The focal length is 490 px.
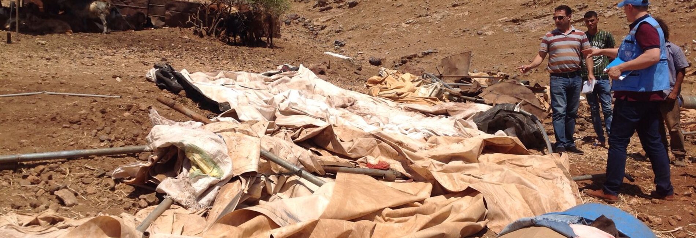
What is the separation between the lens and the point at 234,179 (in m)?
2.98

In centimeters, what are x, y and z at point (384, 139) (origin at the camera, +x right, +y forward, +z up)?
(30, 403, -17)

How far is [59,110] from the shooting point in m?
4.18

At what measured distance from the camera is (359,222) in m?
2.53

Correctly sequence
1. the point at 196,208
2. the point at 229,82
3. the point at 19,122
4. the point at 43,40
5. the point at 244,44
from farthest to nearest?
the point at 244,44, the point at 43,40, the point at 229,82, the point at 19,122, the point at 196,208

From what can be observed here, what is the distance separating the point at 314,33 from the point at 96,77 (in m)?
12.6

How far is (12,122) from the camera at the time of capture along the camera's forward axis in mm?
3787

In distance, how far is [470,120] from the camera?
5.15m

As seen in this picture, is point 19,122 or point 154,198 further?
point 19,122

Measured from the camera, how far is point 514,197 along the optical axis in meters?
3.19

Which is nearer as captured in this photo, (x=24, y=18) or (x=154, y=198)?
(x=154, y=198)

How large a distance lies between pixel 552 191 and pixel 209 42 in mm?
8611

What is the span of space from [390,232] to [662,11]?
10.6m

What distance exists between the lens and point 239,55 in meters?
9.48

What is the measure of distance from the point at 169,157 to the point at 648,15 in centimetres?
328

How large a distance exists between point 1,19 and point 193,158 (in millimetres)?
7717

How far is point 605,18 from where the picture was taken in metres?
11.1

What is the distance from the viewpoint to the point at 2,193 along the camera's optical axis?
9.31 ft

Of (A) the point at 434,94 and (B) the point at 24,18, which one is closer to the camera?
(A) the point at 434,94

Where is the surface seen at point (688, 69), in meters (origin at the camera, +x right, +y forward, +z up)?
(5.72, 8.26, 0.83)

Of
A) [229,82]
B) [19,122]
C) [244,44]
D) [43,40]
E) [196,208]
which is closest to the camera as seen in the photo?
[196,208]

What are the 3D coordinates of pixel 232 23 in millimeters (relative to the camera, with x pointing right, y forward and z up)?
(-2576, 10984, 2142)

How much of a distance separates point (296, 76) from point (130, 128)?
2729 millimetres
